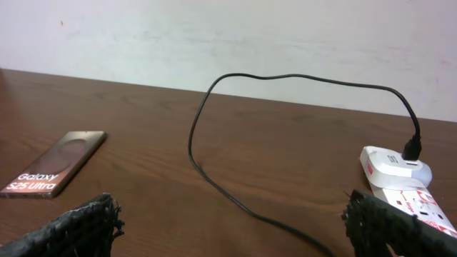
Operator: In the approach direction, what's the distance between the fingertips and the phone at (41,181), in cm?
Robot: About 19.0 cm along the axis.
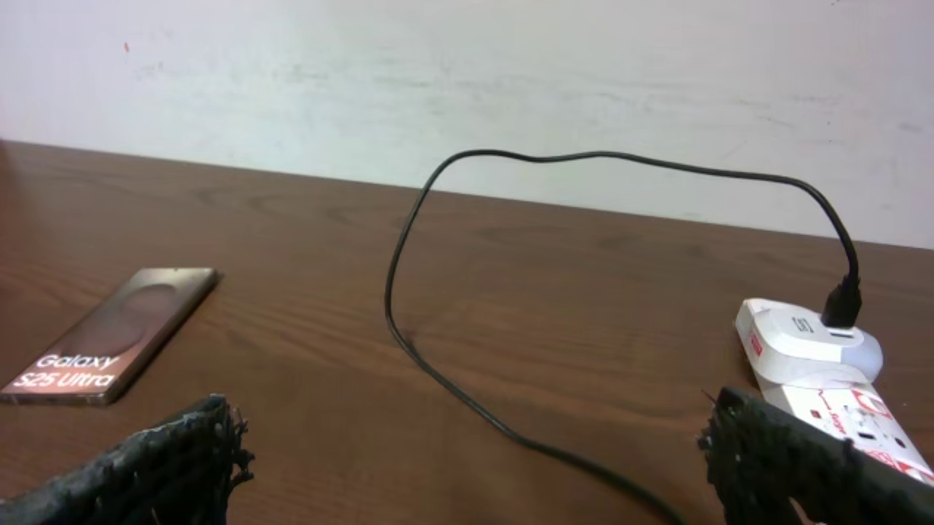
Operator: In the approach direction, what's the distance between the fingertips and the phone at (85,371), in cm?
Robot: About 19.0 cm along the axis.
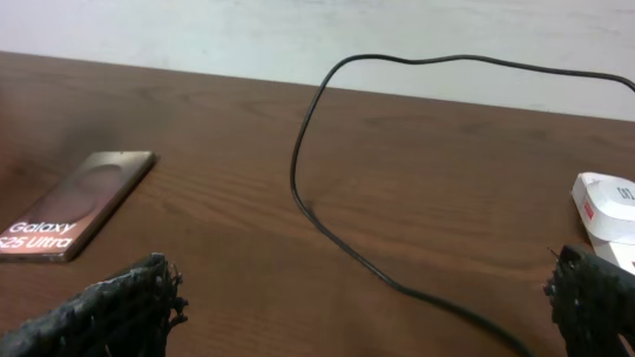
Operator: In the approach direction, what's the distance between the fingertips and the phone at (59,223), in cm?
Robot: About 20.2 cm along the axis.
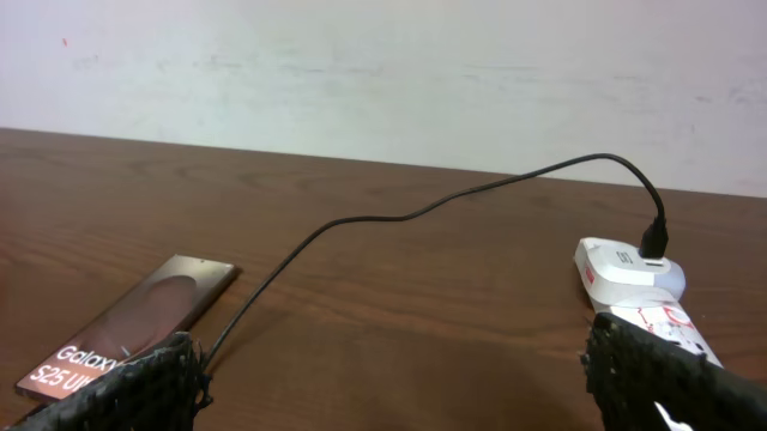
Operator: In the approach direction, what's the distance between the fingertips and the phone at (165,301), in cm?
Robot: About 19.6 cm along the axis.
